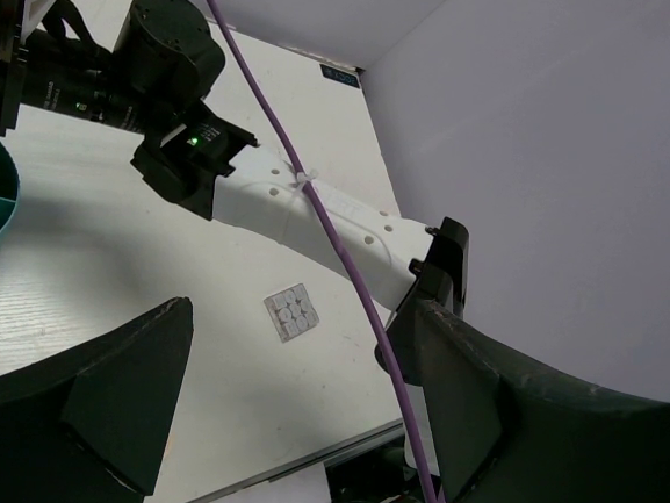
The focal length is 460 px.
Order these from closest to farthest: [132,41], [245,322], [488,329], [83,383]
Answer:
[83,383] → [132,41] → [245,322] → [488,329]

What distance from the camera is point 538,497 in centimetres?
6.8

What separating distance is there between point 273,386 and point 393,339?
28.2cm

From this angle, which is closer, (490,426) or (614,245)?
(490,426)

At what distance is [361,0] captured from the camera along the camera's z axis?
84.5 centimetres

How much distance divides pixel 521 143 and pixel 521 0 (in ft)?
0.804

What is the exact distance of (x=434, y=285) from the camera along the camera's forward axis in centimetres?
33.8

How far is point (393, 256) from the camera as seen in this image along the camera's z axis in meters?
0.350

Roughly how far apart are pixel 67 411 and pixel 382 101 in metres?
1.015

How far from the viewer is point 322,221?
13.70 inches

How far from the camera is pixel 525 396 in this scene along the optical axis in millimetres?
72

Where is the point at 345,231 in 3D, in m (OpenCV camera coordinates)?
(0.008, -0.015, 0.354)

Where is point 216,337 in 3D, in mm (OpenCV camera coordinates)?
(-150, 108, 569)

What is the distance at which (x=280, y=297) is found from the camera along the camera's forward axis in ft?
2.142

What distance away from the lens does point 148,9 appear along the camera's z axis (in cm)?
30.6

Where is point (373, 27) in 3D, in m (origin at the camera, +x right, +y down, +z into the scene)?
(0.077, -0.450, 0.921)

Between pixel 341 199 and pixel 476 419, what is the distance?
29.4cm

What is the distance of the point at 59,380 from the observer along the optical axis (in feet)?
0.258

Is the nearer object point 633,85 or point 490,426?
point 490,426

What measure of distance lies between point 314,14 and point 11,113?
0.654 metres

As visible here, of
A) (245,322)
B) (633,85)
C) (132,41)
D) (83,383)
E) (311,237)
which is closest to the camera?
(83,383)

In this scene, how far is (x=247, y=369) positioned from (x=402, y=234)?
1.047ft

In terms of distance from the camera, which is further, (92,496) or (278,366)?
(278,366)
